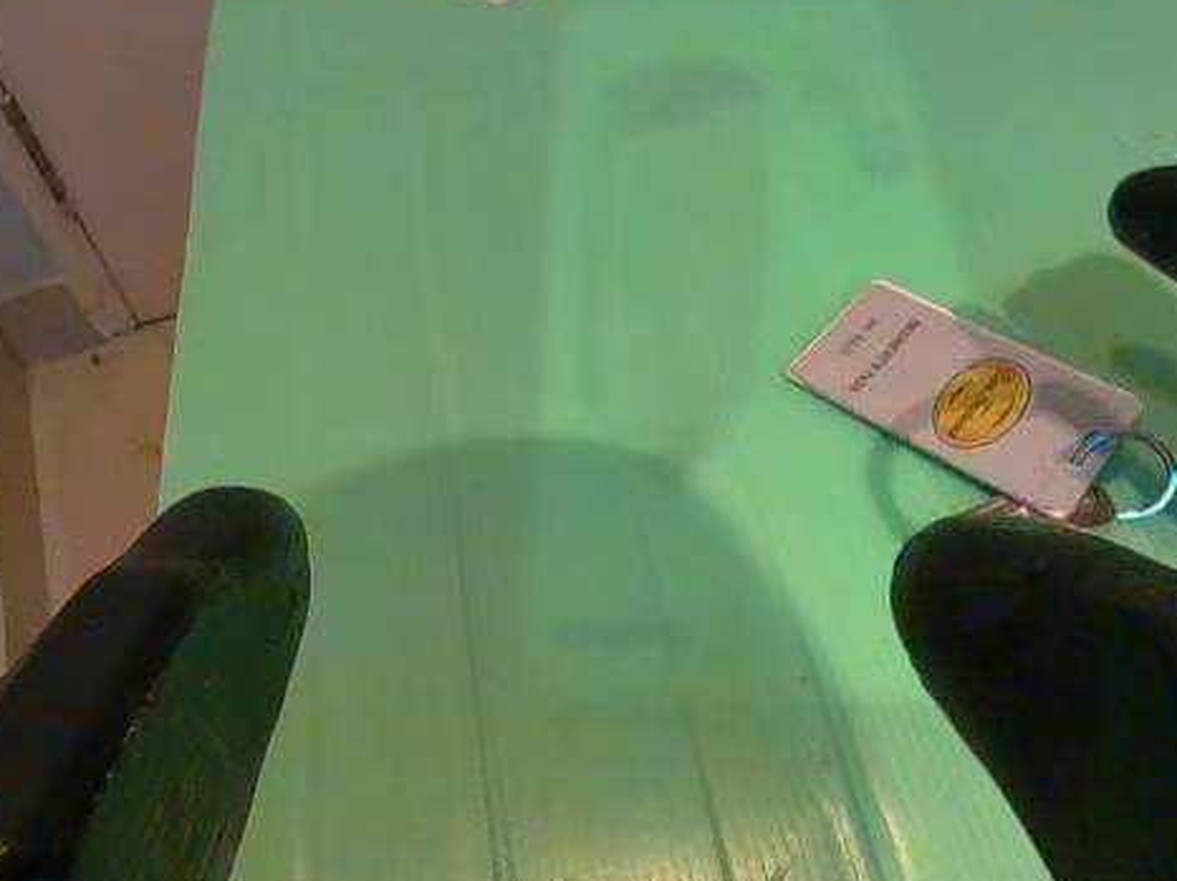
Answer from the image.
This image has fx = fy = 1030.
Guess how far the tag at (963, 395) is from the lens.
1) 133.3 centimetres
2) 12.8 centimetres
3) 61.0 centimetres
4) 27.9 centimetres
4) 27.9 centimetres
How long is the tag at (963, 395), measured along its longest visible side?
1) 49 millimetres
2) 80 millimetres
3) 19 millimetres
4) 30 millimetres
2) 80 millimetres
